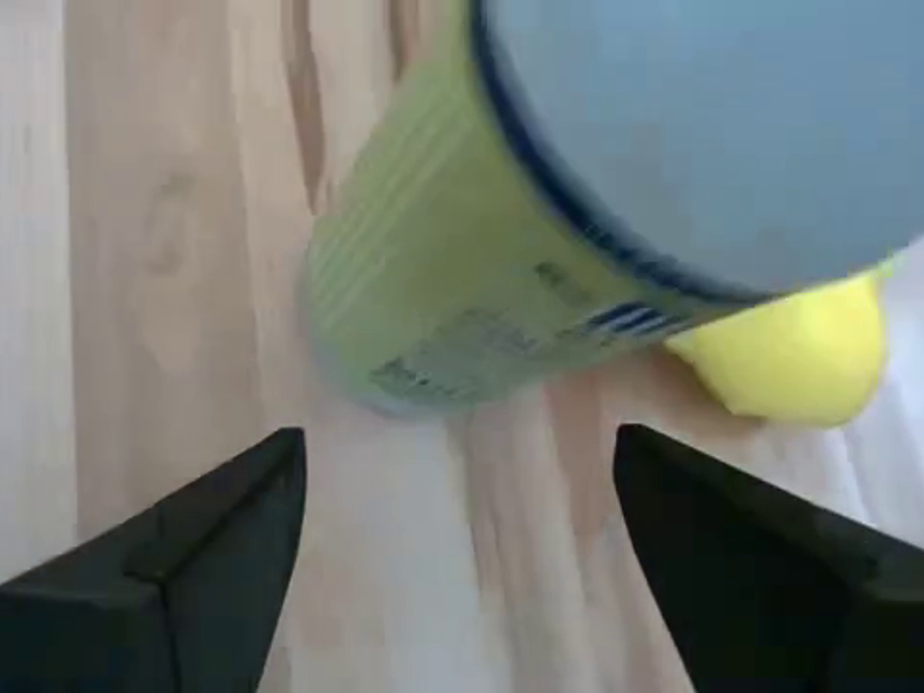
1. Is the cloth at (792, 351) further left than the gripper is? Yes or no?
No
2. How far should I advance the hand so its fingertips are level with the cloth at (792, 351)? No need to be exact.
8 centimeters
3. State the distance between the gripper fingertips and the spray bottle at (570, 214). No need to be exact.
5 centimeters
